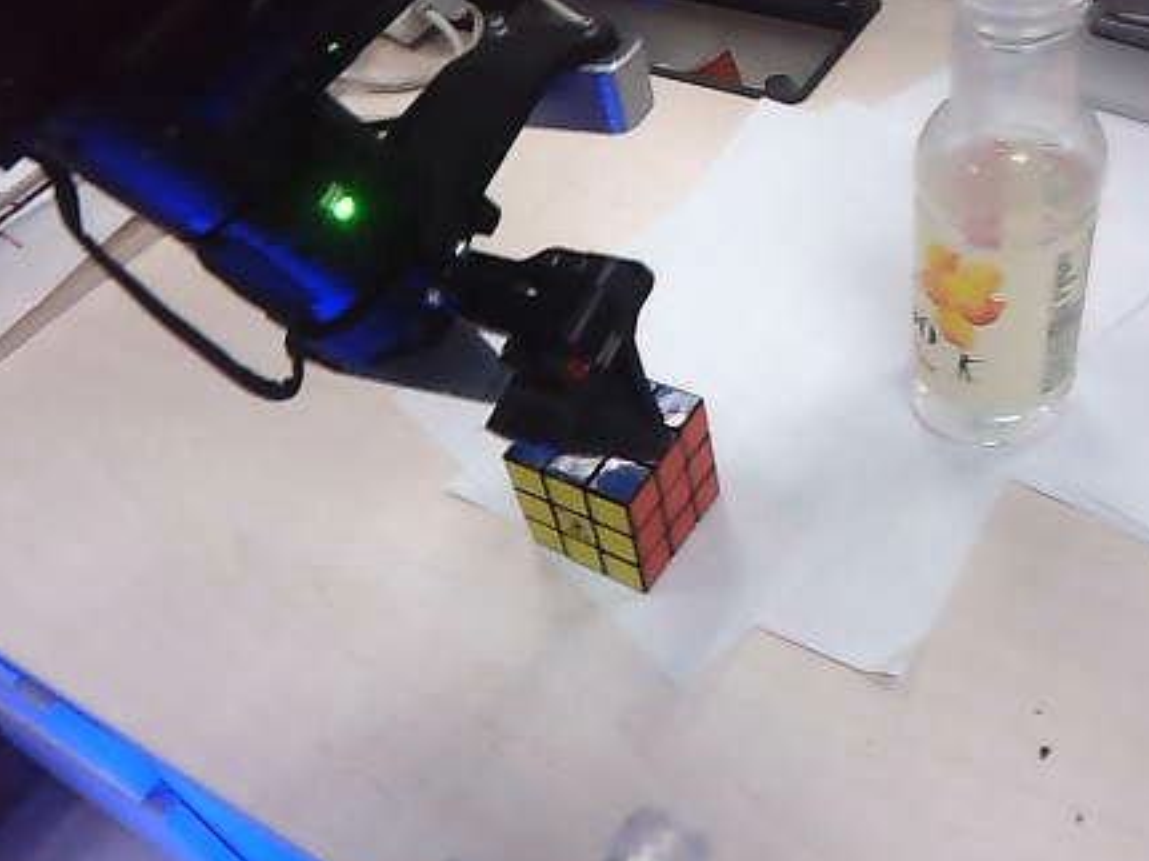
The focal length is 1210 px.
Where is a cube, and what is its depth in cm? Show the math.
Location: (606, 510)
Edges: (535, 537), (713, 457)
Apparent span = sqrt((713 - 535)**2 + (537 - 457)**2) = 195 px
Real span ~ 7.8 cm
Distance = focal length * real span / apparent span = 1210 * 7.8 / 195 = 48.4 cm
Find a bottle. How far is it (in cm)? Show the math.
Location: (1014, 150)
Edges: (919, 173), (1100, 185)
Apparent span = sqrt((1100 - 919)**2 + (185 - 173)**2) = 181 px
Real span ~ 5.9 cm
Distance = focal length * real span / apparent span = 1210 * 5.9 / 181 = 39.4 cm
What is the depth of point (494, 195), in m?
0.656
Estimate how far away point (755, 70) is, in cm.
70.0
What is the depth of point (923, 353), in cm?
47.7
